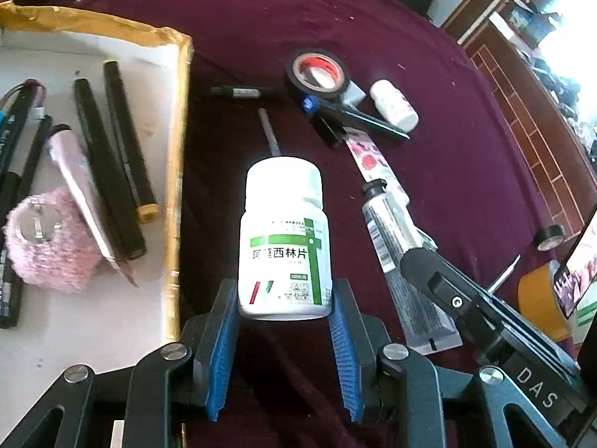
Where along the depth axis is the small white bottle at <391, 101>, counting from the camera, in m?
around 0.336 meters

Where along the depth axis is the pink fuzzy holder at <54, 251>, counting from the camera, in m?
around 0.126 meters

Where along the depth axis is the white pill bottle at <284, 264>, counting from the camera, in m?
around 0.103 meters

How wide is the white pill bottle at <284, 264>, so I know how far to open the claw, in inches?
around 1.2 inches

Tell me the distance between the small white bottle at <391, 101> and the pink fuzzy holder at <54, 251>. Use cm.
around 33.7 centimeters

